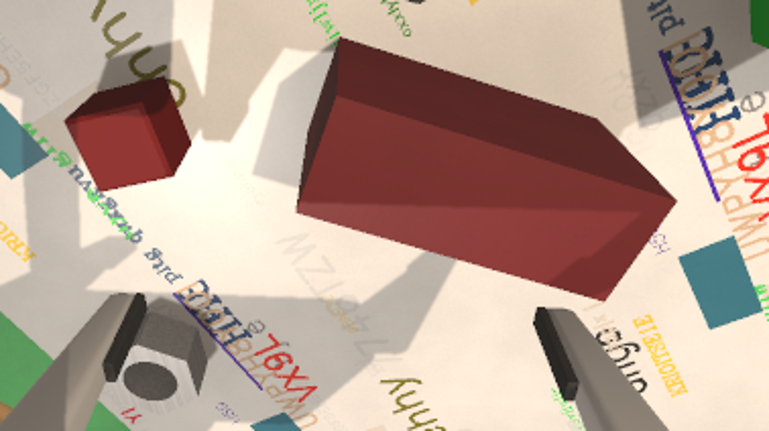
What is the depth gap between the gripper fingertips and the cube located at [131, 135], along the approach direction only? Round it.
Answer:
Roughly 0.03 m
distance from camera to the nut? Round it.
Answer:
Roughly 0.22 m
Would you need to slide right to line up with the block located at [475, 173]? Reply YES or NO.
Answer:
YES
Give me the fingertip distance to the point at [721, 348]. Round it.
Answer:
Roughly 0.16 m
